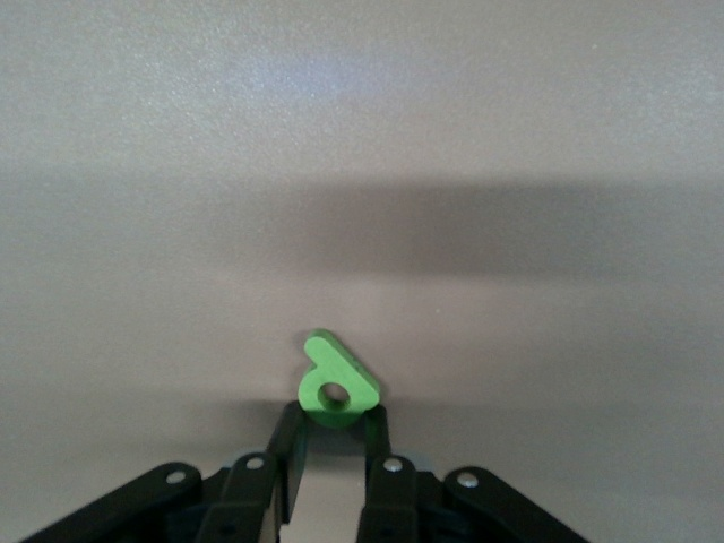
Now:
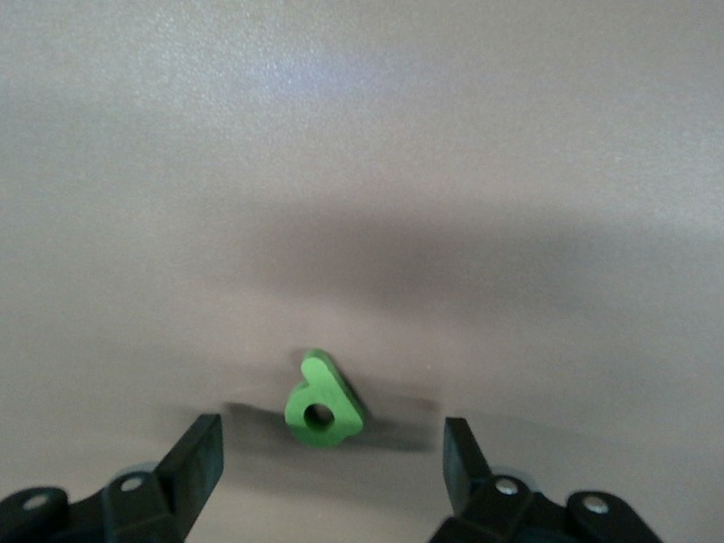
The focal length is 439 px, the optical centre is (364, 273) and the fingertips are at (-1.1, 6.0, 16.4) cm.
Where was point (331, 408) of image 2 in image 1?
[343, 385]
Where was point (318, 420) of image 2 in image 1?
[333, 398]
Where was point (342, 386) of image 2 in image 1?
[350, 362]
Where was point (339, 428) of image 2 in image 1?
[356, 403]
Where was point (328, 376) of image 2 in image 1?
[334, 354]
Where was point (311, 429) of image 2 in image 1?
[328, 409]
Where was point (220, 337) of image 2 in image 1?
[223, 329]
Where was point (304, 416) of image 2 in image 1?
[319, 397]
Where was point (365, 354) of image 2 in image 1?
[370, 326]
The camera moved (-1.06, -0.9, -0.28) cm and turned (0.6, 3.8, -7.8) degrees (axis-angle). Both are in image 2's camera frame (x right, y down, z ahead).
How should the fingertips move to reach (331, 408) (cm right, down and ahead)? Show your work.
Same point in image 1: (343, 385)
Lens distortion: small
Corrected for the turn = (343, 385) rotated by (-0.6, -3.8, 7.8) degrees = (298, 385)
Parallax in x = 298 − 331 = -33 px
Pixels from centre = 298 − 364 = -66 px
Depth = (focal length × move right − pixels from centre × move ahead) / parallax = (439 × (-1.06) − (-66) × (-0.28)) / (-33) = (-465.34 − 18.48) / (-33) = -483.82 / (-33) = 14.7 cm
Right of the camera = (x − centre x) × depth / focal length = (331 − 364) × 14.7 / 439 = -1.1 cm
Down from the camera = (y − centre y) × depth / focal length = (408 − 273) × 14.7 / 439 = 4.5 cm
Offset = (right, down, depth) − fingertips = (-1.1, 4.5, 14.7) − (-1.1, 6.0, 16.4) = (0.0, -1.5, -1.7) cm
Would the fingertips close on that exact spot? maybe
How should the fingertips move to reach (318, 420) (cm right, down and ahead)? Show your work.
Same point in image 1: (333, 398)
Lens distortion: small
Corrected for the turn = (333, 398) rotated by (-0.6, -3.8, 7.8) degrees = (286, 397)
Parallax in x = 286 − 318 = -32 px
Pixels from centre = 286 − 364 = -78 px
Depth = (focal length × move right − pixels from centre × move ahead) / parallax = (439 × (-1.06) − (-78) × (-0.28)) / (-32) = (-465.34 − 21.84) / (-32) = -487.18 / (-32) = 15.2 cm
Right of the camera = (x − centre x) × depth / focal length = (318 − 364) × 15.2 / 439 = -1.6 cm
Down from the camera = (y − centre y) × depth / focal length = (420 − 273) × 15.2 / 439 = 5.1 cm
Offset = (right, down, depth) − fingertips = (-1.6, 5.1, 15.2) − (-1.1, 6.0, 16.4) = (-0.5, -0.9, -1.2) cm
Would the fingertips close on that exact spot? yes
